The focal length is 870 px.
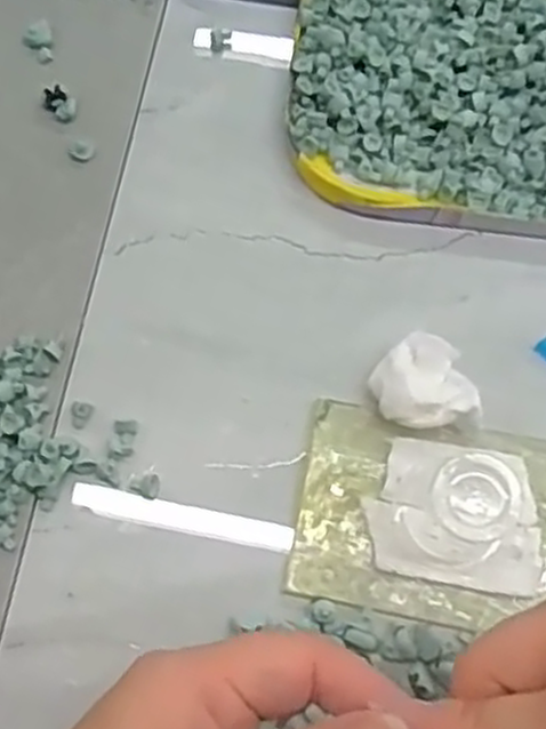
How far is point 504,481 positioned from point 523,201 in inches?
4.77

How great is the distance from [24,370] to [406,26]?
20.6 centimetres

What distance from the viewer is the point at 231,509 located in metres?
0.31

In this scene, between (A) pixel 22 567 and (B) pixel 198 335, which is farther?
(B) pixel 198 335

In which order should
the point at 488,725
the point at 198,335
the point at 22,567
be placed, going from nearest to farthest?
the point at 488,725 < the point at 22,567 < the point at 198,335

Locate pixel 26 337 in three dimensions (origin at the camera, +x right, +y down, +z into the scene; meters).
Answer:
(-0.092, -0.010, 0.318)

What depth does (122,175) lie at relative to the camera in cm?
34.8

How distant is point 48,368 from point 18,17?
16.1cm

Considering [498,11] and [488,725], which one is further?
[498,11]

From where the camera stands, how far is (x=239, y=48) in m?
0.36

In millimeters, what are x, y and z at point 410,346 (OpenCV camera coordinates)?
(48, -6, 309)

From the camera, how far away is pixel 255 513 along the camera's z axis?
1.009 feet

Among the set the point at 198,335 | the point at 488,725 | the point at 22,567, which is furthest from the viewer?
the point at 198,335

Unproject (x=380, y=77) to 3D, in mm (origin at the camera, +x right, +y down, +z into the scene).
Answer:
(42, -113, 348)

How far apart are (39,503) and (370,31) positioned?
0.741 feet

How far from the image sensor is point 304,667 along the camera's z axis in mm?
212

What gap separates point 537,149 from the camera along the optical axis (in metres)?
0.34

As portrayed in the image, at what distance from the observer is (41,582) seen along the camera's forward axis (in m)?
0.29

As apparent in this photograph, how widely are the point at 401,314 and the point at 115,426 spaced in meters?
0.12

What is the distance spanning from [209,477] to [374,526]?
6.0 cm

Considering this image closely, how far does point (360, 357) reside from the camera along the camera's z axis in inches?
12.81

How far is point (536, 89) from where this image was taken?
348 mm

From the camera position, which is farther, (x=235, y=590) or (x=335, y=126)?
(x=335, y=126)
